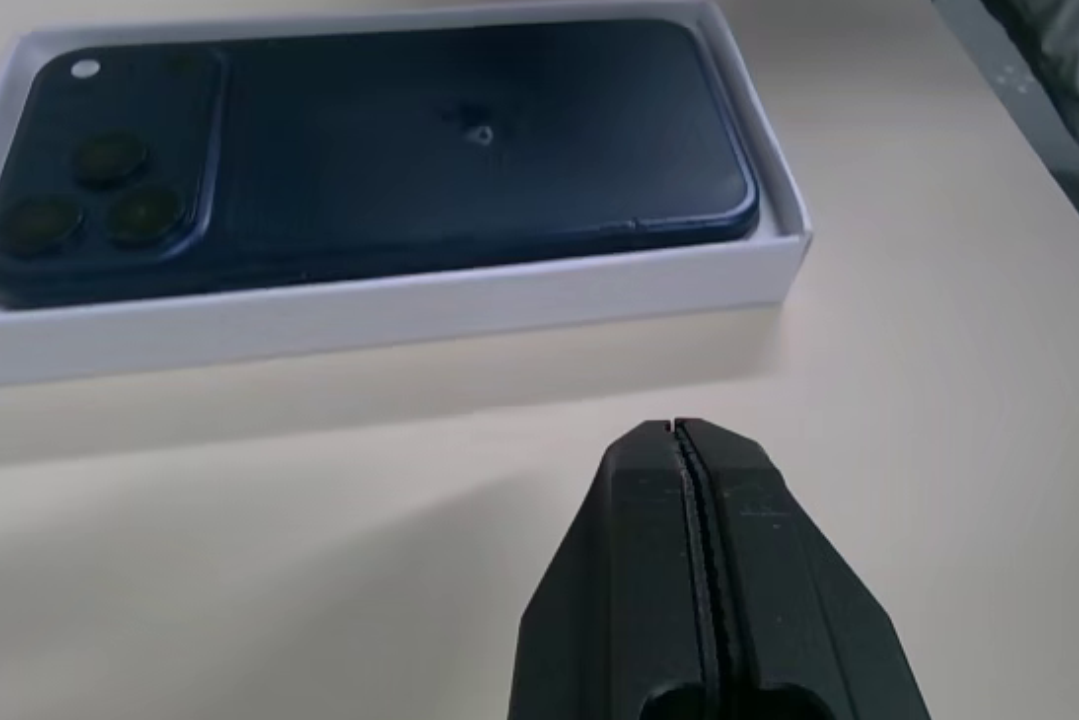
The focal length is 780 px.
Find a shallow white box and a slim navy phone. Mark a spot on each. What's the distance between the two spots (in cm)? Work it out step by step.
Shallow white box: pixel (290, 320), depth ~ 14.3 cm
Slim navy phone: pixel (176, 168), depth ~ 15.0 cm
Difference across the image ~ 4.0 cm
Depth difference = 15.0 - 14.3 = 0.7 cm
Distance = sqrt(difference across the image**2 + depth difference**2) = sqrt(4.0**2 + 0.7**2) = 4.1 cm
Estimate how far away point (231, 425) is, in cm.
13.8
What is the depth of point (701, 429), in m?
0.088
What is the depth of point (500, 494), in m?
0.137
